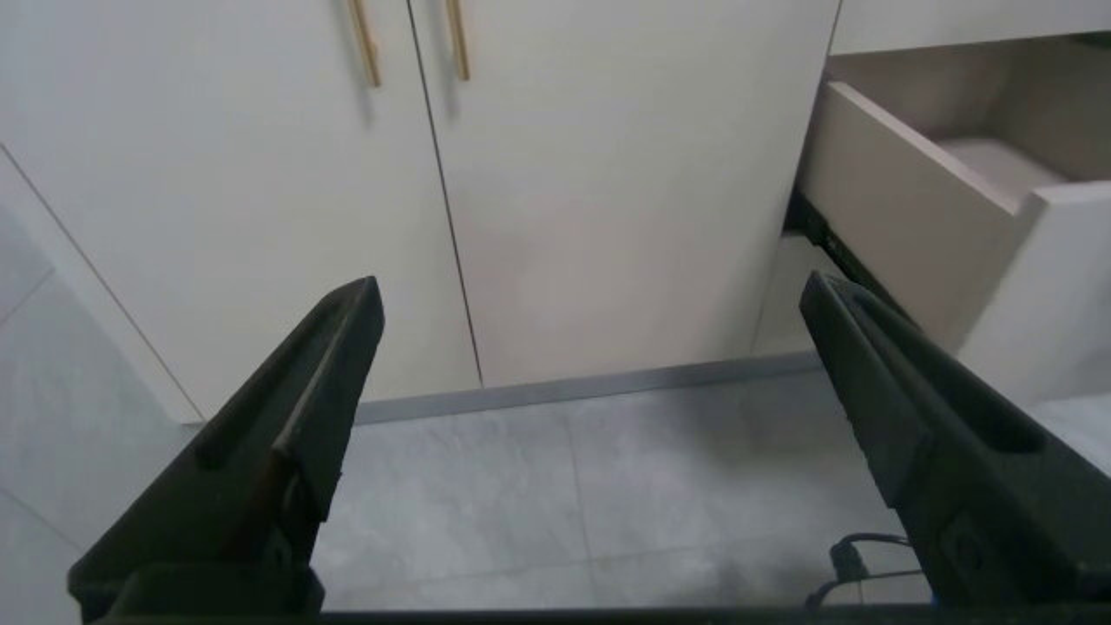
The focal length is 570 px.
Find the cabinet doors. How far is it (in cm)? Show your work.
Position in the image: (575, 191)
Edges: (447, 193), (787, 193)
Size in pixels = 787 - 447 = 340 px
True size: about 40.4 cm
Distance = focal length * true size / size in pixels = 570 * 40.4 / 340 = 67.7 cm
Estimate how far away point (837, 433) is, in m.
0.913
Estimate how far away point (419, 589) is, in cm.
78.5
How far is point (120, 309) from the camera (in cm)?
66.8
